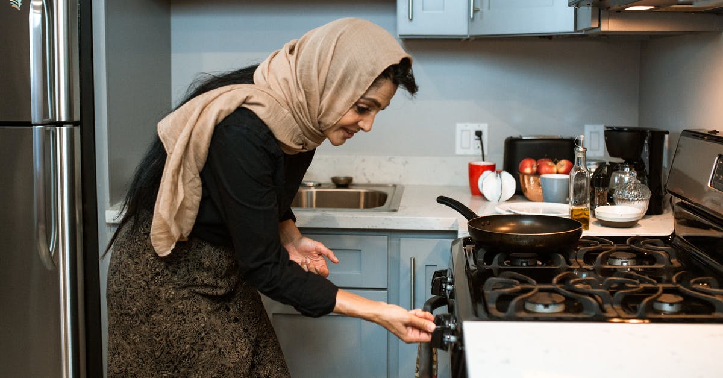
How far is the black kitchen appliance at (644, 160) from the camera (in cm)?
200.2
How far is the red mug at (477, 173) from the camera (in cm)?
234.4
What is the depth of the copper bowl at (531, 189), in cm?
220.3
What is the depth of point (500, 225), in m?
1.435
